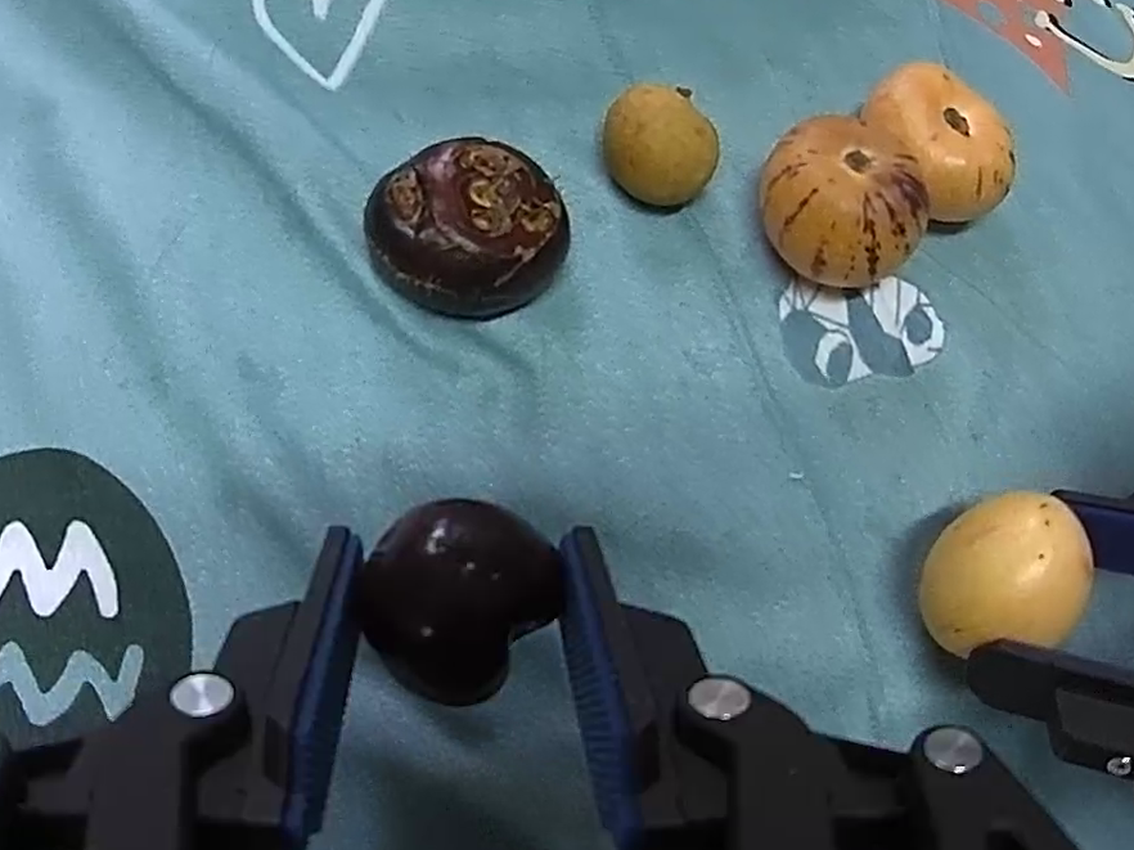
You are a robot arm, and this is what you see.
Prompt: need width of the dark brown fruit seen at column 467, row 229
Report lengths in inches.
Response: 1.6

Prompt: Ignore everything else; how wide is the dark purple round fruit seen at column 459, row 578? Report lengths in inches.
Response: 1.0

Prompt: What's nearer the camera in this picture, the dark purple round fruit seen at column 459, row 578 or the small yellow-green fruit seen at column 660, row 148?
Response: dark purple round fruit

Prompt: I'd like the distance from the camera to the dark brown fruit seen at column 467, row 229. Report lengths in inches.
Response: 6.3

